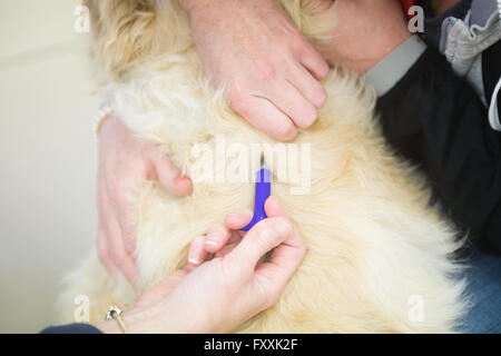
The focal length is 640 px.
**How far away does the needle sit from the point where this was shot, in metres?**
roughly 0.463 meters

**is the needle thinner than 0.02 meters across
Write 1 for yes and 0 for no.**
1

